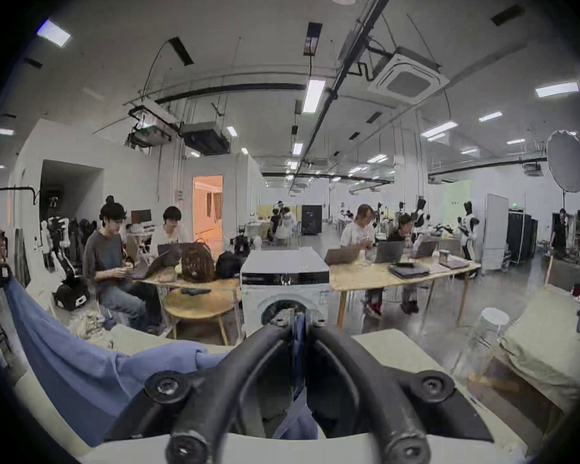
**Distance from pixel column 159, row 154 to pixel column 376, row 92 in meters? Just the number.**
6.18

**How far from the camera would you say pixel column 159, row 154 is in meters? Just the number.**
4.67

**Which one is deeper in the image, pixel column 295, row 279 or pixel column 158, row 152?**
pixel column 158, row 152

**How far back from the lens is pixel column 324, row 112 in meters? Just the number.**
3.71

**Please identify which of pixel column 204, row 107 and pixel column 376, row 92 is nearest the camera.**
pixel column 376, row 92

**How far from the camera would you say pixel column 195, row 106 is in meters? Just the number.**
4.73

